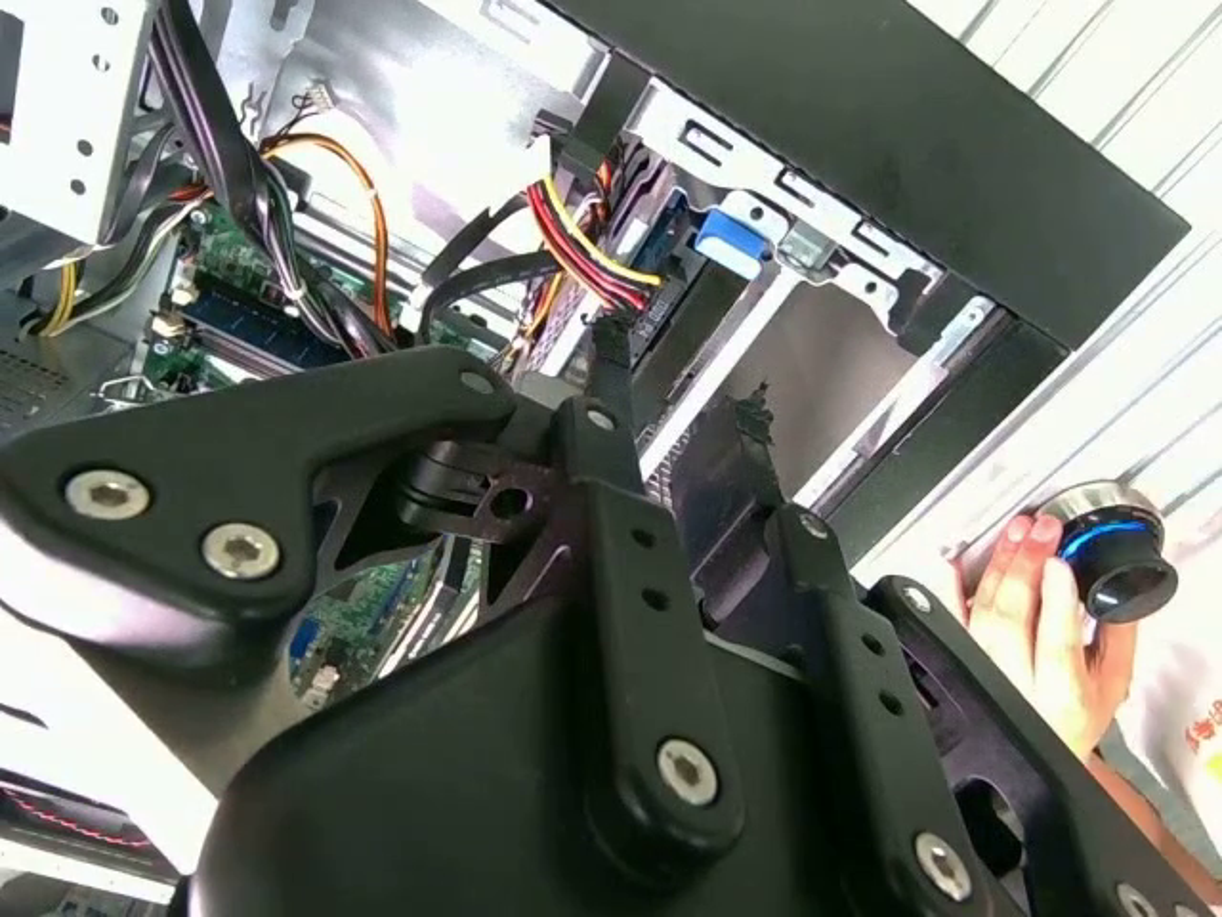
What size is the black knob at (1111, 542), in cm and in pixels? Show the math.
Physical span: about 7.5 cm
Endpoints: (1088, 484), (1141, 617)
Apparent span = sqrt((1141 - 1088)^2 + (617 - 484)^2) = 143 px
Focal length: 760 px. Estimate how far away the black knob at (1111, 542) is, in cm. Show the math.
Distance = focal length * physical span / apparent span = 760 * 7.5 / 143 = 39.9 cm
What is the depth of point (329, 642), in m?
0.465
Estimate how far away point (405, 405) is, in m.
0.095
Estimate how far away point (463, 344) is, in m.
0.354
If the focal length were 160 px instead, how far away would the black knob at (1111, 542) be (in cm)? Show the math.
Distance = focal length * physical span / apparent span = 160 * 7.5 / 143 = 8.4 cm
